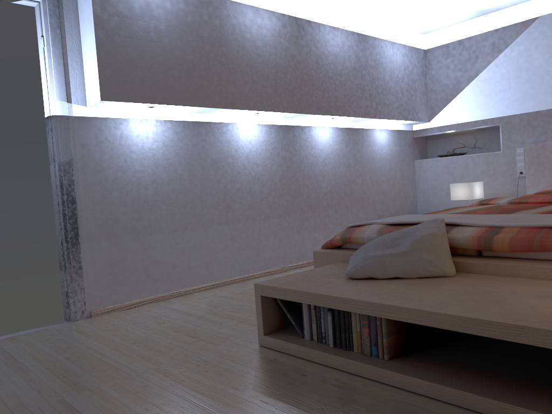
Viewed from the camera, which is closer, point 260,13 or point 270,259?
point 260,13

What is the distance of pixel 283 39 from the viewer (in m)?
4.02

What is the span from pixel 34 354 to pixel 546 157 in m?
4.54

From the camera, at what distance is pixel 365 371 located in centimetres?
184

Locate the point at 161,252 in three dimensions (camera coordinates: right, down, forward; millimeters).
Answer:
(-827, 331, 3469)

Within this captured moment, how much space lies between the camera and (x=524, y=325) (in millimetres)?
1386

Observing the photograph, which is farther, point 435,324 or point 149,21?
point 149,21

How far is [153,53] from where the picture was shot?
10.5 feet

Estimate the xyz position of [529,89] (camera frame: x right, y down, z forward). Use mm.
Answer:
(2505, -1158, 4722)

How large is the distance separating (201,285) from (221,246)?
36cm

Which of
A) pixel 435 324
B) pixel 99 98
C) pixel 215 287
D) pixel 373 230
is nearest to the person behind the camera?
pixel 435 324

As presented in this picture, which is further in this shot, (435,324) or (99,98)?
(99,98)

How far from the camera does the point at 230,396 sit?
69.7 inches

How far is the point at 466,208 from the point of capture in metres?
3.59

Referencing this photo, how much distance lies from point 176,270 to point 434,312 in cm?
233

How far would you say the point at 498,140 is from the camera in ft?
17.3

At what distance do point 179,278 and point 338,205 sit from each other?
1.90 metres

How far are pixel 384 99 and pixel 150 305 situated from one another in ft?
10.3

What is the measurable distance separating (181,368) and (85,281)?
132 centimetres

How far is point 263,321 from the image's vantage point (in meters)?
2.29

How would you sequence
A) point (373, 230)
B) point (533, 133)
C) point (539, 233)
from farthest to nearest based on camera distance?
point (533, 133)
point (373, 230)
point (539, 233)

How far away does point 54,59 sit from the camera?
2990mm

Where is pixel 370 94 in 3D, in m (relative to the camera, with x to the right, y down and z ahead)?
(0.94, -1.13, 4.80)
